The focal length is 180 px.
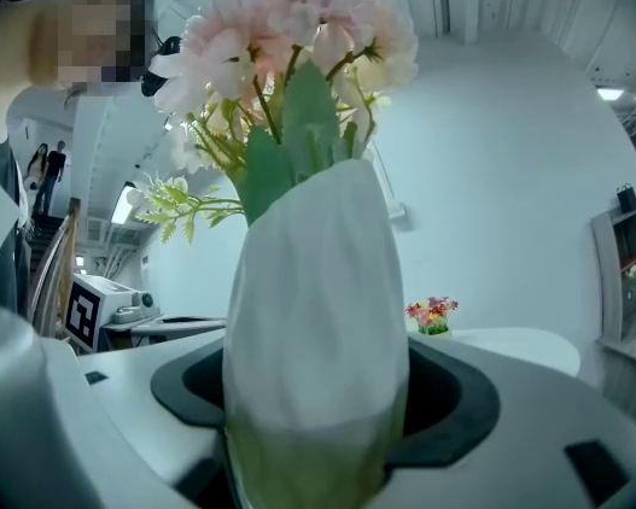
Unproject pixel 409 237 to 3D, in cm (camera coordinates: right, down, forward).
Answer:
(44.5, -8.2, 82.5)

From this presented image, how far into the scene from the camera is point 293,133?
0.279 feet

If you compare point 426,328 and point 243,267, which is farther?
point 426,328

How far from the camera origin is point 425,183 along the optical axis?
797 millimetres

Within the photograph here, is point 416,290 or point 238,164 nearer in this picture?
point 238,164

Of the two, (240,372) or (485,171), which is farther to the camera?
(485,171)

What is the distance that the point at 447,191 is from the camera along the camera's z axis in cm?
74.6

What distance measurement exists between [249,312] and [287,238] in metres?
0.035

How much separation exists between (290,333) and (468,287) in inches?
36.60

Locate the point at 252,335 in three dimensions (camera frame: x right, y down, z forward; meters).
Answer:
(-0.026, 0.033, 0.069)

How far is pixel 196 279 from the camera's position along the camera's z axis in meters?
1.812

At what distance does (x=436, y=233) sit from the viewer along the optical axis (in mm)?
765

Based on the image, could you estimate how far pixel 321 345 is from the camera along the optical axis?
0.066 meters

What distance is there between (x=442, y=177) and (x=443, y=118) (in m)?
0.392

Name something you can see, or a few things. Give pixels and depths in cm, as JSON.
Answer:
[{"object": "white vase", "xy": [313, 303], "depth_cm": 6.9}]

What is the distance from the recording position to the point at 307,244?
73mm

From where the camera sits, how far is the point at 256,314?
7.0cm
